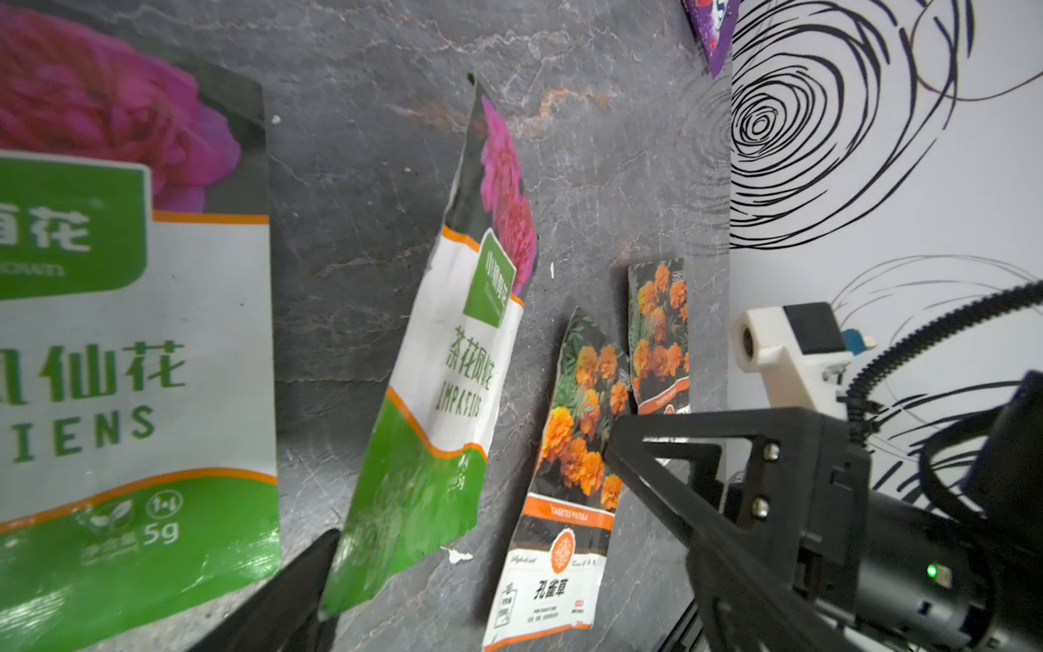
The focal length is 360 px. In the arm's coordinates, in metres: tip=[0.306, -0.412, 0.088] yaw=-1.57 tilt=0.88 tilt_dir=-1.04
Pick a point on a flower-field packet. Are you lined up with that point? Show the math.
Flower-field packet: pixel (545, 601)
Spot straight below the gripper: (385, 456)
Offset right in the picture ≈ 0.089 m
Offset up in the picture ≈ -0.104 m
Picture right, in the arm's axes = (cos(yaw), sin(yaw)) = (cos(-1.57), sin(-1.57)) = (0.001, -1.000)
Picture up, in the arm's axes = (-sin(yaw), cos(yaw)) = (1.000, 0.001)
Move = offset right × picture right + offset up × picture up = 0.089 × (0.001, -1.000) + (-0.104) × (1.000, 0.001) = (-0.104, -0.089) m
Goal = tip + move = (0.306, -0.412) + (-0.104, -0.089) = (0.202, -0.501) m
Distance to move = √((-0.104)² + (-0.089)²) = 0.137 m
Lined up (within 0.02 m)? 0.137 ≥ 0.02, so no
